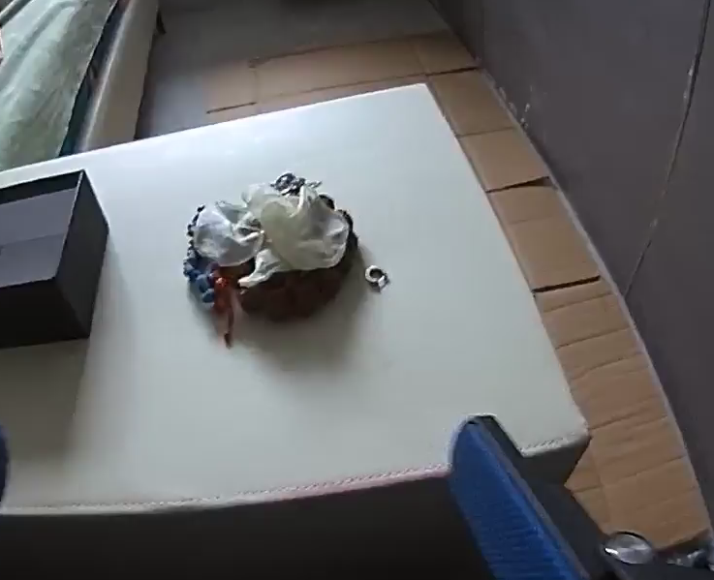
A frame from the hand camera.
- i need the depth for the spot at <195, 307>
- roughly 38.4cm
- dist the spot at <311, 2> to the spot at <159, 516>?
- roughly 180.7cm
- How far is the spot at <311, 2> from me, looking through this camera?
- roughly 176.3cm
- Quick one: depth of the spot at <159, 516>?
- roughly 28.8cm
- Need depth of the spot at <703, 300> from the camera.
- roughly 67.8cm
- Camera distance of the spot at <492, 54>?
- roughly 128.2cm
- Less than 20cm from the camera: is that where the spot at <450, 492> is? True or false?
- false
- What's the distance to the spot at <455, 42> from the camera position?
- roughly 150.1cm
